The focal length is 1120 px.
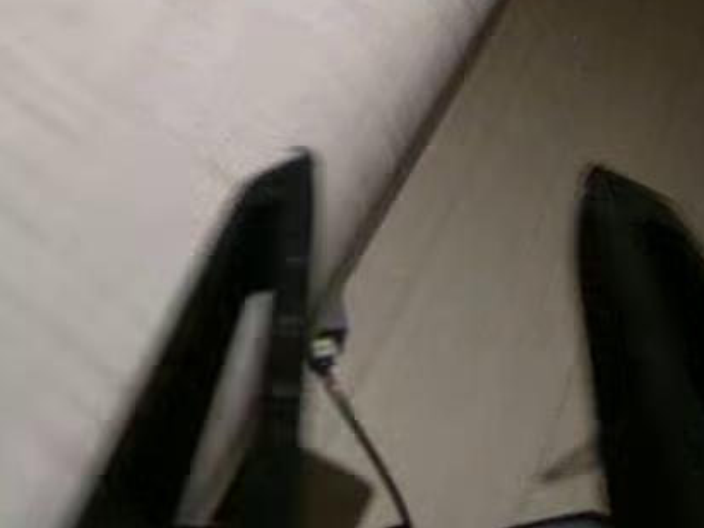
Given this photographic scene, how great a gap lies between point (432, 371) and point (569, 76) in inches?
19.89

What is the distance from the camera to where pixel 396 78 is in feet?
1.211

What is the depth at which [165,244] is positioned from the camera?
0.305 m

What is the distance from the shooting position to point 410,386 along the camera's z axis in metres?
1.189

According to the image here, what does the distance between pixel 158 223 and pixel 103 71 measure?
58mm

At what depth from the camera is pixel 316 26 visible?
36.3 cm

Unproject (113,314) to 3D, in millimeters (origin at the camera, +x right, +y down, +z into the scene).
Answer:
(-62, 13, 290)

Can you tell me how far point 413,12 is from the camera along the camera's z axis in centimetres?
38.1

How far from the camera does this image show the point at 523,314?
126.6cm

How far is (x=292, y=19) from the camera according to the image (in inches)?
14.29

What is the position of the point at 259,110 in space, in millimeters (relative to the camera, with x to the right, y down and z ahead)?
(-29, -46, 338)

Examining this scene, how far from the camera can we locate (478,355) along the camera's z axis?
4.025ft

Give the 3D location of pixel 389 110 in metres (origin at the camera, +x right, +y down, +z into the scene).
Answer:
(0.012, -0.050, 0.364)

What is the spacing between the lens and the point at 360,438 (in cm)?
114.2
